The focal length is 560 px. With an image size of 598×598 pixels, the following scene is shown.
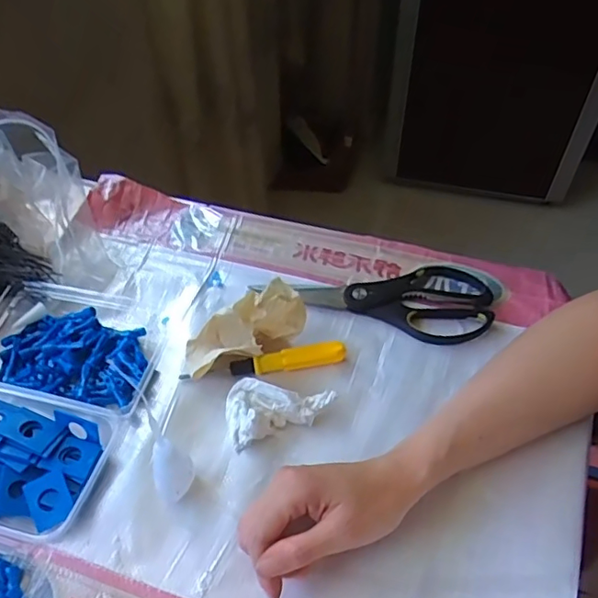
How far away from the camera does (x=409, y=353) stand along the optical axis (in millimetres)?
508

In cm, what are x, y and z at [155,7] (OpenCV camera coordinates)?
(-31.6, -61.1, 134.5)

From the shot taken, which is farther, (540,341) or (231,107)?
(231,107)

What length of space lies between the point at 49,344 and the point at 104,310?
59 millimetres

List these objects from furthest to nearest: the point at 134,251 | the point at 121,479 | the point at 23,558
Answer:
1. the point at 134,251
2. the point at 121,479
3. the point at 23,558

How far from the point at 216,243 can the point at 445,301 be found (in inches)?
9.61

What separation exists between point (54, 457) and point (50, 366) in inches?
3.84

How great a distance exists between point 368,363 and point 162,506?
0.216 metres

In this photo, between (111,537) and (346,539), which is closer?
(346,539)

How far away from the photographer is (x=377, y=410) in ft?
1.539

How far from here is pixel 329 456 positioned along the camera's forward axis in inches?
17.42

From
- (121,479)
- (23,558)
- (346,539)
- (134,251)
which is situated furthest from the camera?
(134,251)

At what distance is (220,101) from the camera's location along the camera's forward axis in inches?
64.76

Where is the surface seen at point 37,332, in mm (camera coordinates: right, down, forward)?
(-246, 34, 515)

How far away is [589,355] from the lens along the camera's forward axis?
1.380 ft

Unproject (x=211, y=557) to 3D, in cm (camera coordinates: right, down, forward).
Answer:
(-6.4, 18.9, 37.7)

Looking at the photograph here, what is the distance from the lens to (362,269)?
586 mm

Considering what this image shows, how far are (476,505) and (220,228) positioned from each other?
387mm

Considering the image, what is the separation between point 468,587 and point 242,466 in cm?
18.8

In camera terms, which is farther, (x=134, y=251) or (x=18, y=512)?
(x=134, y=251)

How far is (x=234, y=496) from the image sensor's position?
16.15 inches

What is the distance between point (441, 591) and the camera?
362 mm

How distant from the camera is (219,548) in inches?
15.01
